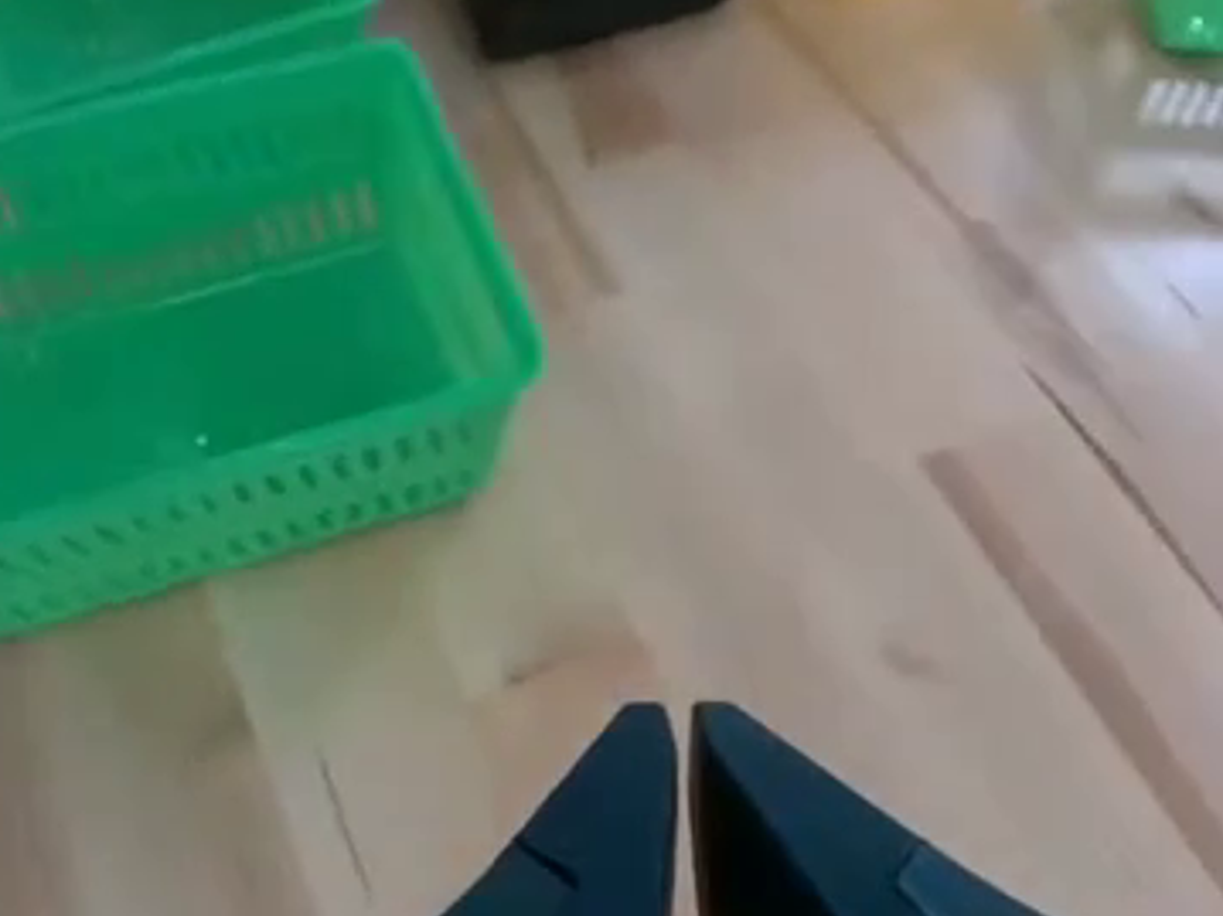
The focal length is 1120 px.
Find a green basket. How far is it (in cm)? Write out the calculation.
Location: (151, 345)
Endpoints: (75, 109), (186, 580)
Size in pixels = √((186 - 75)² + (580 - 109)²) = 484 px
Real size ≈ 12.3 cm
Depth = focal length · real size / size in pixels = 1120 · 12.3 / 484 = 28.5 cm
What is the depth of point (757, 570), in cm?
28.1
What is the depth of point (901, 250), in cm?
33.3
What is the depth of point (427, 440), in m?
0.252
